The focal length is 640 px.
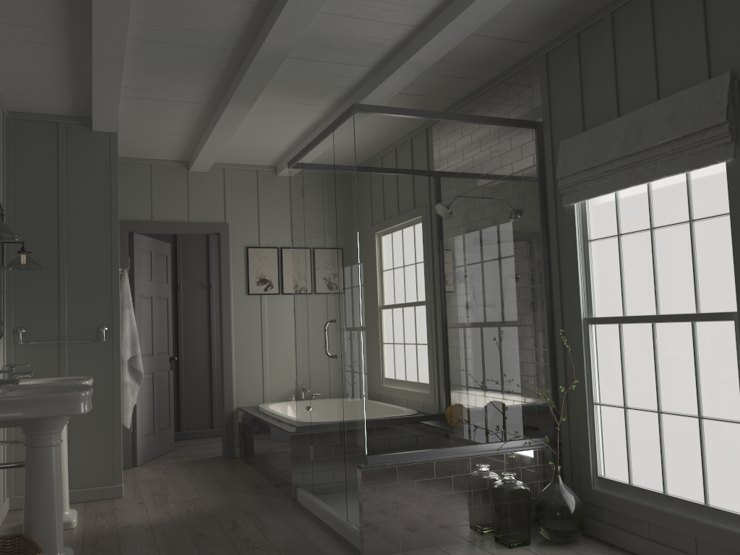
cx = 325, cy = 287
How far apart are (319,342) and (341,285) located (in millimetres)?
520

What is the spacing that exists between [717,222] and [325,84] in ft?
8.13

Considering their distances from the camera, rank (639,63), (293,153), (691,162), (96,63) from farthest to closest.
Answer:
(293,153)
(96,63)
(639,63)
(691,162)

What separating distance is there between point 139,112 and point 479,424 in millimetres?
3198

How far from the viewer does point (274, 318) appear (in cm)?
616

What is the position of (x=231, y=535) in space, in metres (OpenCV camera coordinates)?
(-0.54, 1.42, 3.67)

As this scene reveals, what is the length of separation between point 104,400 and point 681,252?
3783 millimetres

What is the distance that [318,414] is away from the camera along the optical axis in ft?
13.1

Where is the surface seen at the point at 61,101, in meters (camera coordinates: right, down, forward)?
(-1.81, -1.28, 4.38)

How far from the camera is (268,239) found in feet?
20.3

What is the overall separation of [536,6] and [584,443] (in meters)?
2.33

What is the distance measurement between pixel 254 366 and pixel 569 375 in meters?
3.21

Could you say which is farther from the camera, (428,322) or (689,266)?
(428,322)

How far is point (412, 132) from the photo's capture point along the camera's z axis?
3536 mm

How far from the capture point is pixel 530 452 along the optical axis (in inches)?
141

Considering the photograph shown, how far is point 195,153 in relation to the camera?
5618mm

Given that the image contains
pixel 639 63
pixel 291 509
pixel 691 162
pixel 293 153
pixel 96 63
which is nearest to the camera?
pixel 691 162

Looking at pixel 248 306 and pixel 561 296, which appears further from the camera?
pixel 248 306

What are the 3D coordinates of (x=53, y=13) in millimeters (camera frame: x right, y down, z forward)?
(-1360, -1371, 3194)

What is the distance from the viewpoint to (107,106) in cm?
424

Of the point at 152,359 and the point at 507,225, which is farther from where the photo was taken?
the point at 152,359

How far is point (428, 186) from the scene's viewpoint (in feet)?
11.6

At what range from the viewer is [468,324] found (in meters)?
3.57
